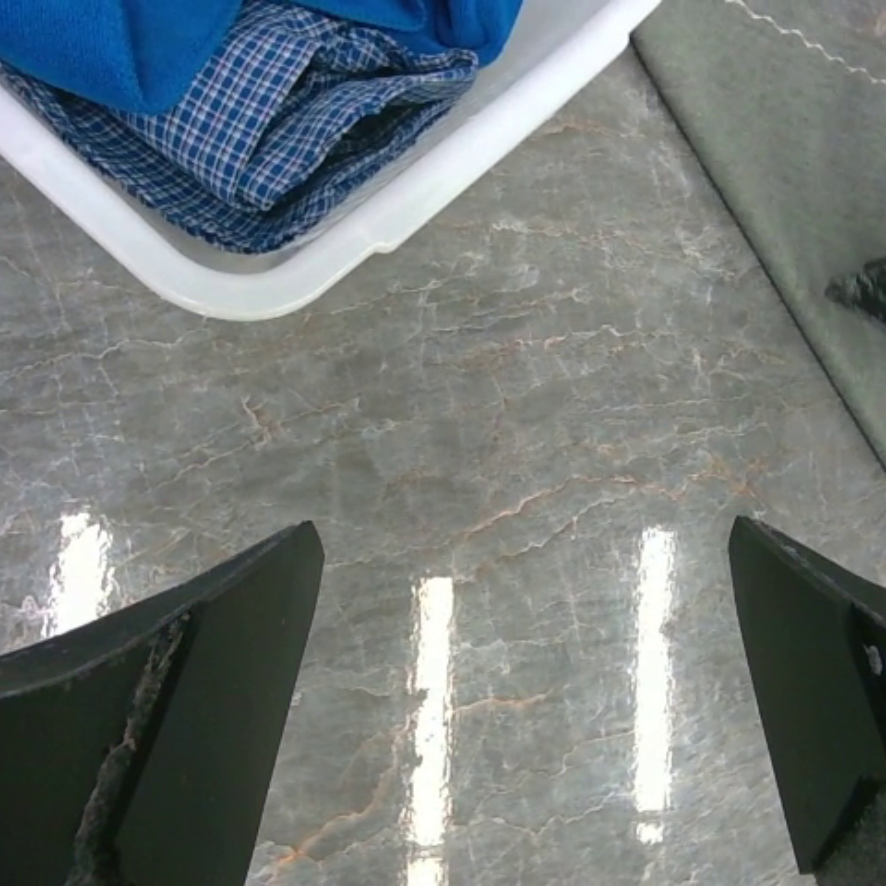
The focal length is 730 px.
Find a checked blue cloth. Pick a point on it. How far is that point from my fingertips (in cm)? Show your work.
Where the fingertips would meet: at (522, 536), depth: about 14.9 cm
Checked blue cloth: at (309, 100), depth: about 27.5 cm
Ahead = object depth - fingertip depth = 27.5 - 14.9 = 12.6 cm
Right of the fingertips: about -8.3 cm
Down from the fingertips: about -15.1 cm
Straight-line distance = sqrt(ahead^2 + right^2 + down^2) = sqrt(12.6^2 + (-8.3)^2 + (-15.1)^2) = 21.3 cm
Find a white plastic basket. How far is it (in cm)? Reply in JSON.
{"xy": [563, 41], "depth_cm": 27.6}
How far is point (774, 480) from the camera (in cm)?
44.7
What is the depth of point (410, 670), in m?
0.340
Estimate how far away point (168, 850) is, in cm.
8.8
